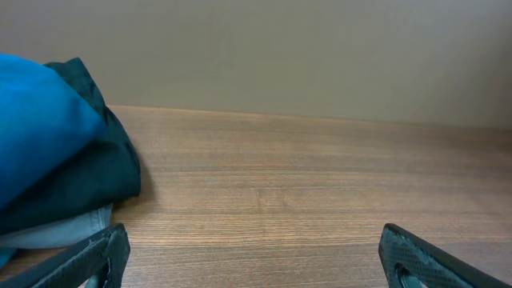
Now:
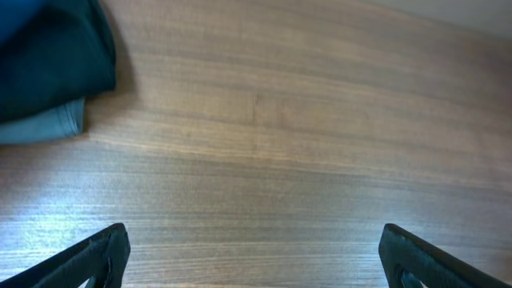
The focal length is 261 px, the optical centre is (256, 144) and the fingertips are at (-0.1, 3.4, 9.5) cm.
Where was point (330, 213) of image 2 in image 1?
[353, 283]
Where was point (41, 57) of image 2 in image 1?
[88, 170]
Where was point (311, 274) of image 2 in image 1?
out of view
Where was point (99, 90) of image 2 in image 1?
[127, 195]
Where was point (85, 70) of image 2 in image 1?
[118, 177]
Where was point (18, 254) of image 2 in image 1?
out of view
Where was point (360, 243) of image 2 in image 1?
out of view
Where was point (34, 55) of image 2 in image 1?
[83, 169]
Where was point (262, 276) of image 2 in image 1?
out of view
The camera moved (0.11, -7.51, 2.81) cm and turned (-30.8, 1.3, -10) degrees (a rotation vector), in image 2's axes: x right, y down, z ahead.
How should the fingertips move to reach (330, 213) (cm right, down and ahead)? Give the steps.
Same point in image 1: (353, 283)
Lens distortion: small
Without the rotation = (353, 283) rotated by (30.8, -1.3, 10) degrees = (324, 143)
Parallax in y = 143 - 213 = -70 px
Pixels from centre = 143 - 144 = -1 px
Depth = (focal length · move down - pixels from centre · move ahead) / parallax = (261 · (-7.51) - (-1) · 2.81) / (-70) = (-1960.11 - (-2.81)) / (-70) = -1957.3 / (-70) = 28.0 cm
Right of the camera = (x - centre x) · depth / focal length = (330 - 256) · 28.0 / 261 = 7.9 cm
Down from the camera = (y - centre y) · depth / focal length = (213 - 144) · 28.0 / 261 = 7.4 cm
From the fingertips = (right, down, depth) - fingertips = (7.9, 7.4, 28.0) - (-0.1, 3.4, 9.5) = (8.0, 4.0, 18.5) cm
If I closed now, would that point be between the fingertips? no
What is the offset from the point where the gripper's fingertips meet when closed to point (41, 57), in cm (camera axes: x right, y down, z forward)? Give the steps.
Same point in image 1: (88, 170)
Lens distortion: small
Without the rotation = (88, 170) rotated by (30.8, -1.3, 10) degrees = (67, -16)
Parallax in y = -16 - 57 = -73 px
Pixels from centre = -16 - 144 = -160 px
Depth = (focal length · move down - pixels from centre · move ahead) / parallax = (261 · (-7.51) - (-160) · 2.81) / (-73) = (-1960.11 - (-449.6)) / (-73) = -1510.51 / (-73) = 20.7 cm
Right of the camera ≈ -17.4 cm
Down from the camera ≈ -7.1 cm
From the fingertips = (right, down, depth) - fingertips = (-17.4, -7.1, 20.7) - (-0.1, 3.4, 9.5) = (-17.3, -10.5, 11.2) cm
If I closed now, would that point be between the fingertips? no
